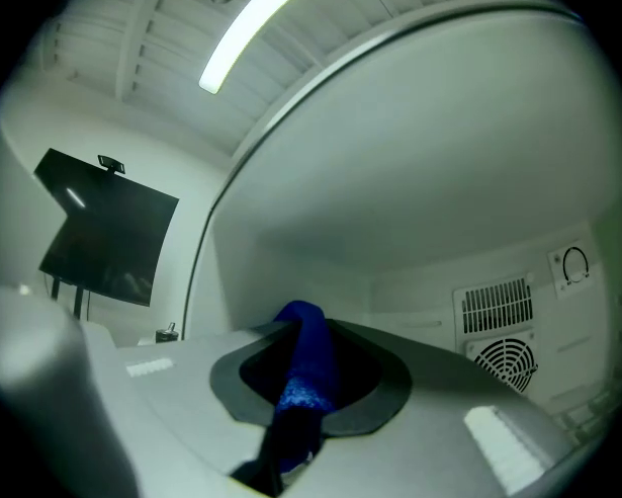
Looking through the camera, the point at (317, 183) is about 64 millimeters away.
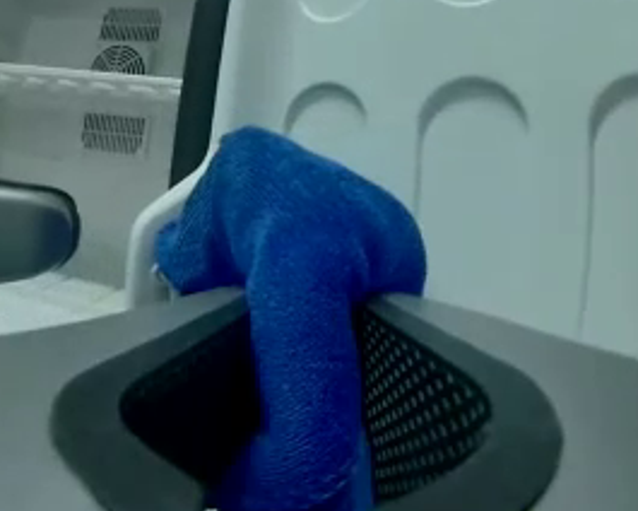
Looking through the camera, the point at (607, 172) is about 104 millimeters away.
